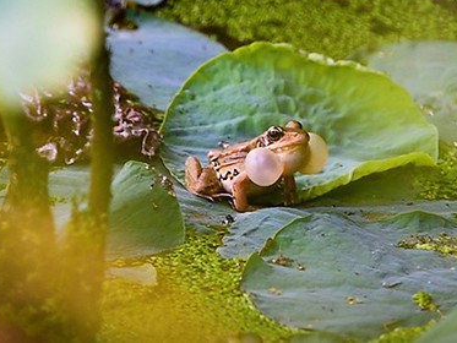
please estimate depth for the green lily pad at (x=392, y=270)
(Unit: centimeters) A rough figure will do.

56

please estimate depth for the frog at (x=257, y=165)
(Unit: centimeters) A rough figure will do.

63

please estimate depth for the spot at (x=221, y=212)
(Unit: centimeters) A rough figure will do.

64

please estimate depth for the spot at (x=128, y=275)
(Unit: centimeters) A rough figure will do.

57

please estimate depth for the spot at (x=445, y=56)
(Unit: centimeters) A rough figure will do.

81

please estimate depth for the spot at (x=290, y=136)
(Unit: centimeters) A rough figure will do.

64

